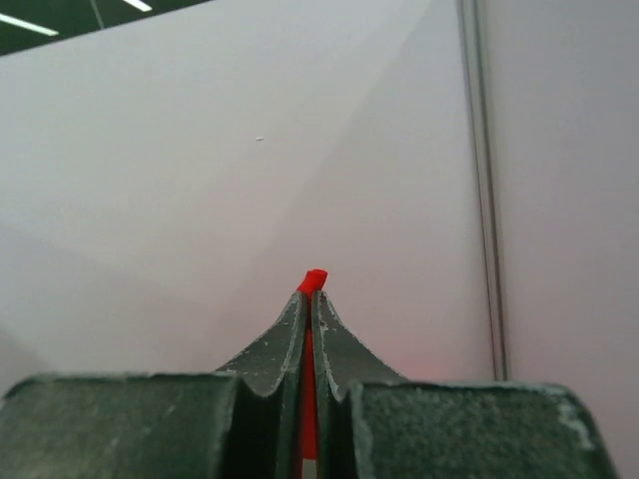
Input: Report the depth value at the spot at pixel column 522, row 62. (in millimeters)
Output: 537
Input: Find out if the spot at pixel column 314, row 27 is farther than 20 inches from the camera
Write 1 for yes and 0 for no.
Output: 1
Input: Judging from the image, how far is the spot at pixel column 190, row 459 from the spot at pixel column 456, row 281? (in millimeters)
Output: 828
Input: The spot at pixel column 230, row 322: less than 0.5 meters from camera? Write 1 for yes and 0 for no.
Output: 0
